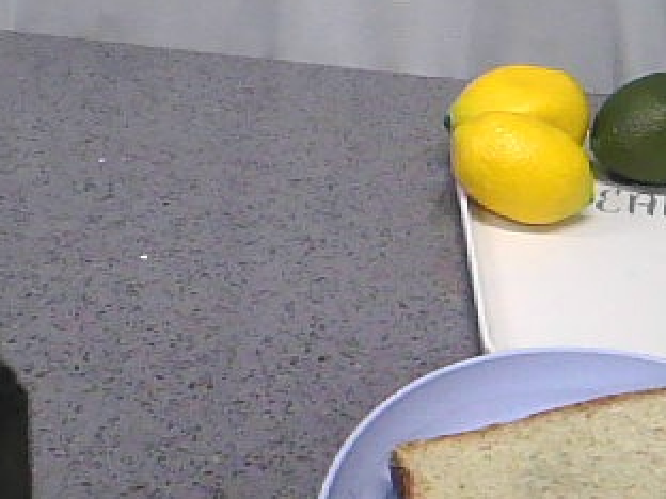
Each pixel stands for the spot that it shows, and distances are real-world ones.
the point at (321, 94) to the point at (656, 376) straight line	0.345 m
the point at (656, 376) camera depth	0.421 m
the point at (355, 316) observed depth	0.481 m
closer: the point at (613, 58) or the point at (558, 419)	the point at (558, 419)
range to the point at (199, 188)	0.570 m
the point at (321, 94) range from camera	0.696 m
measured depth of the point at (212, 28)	0.730 m
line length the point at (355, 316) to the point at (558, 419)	0.127 m
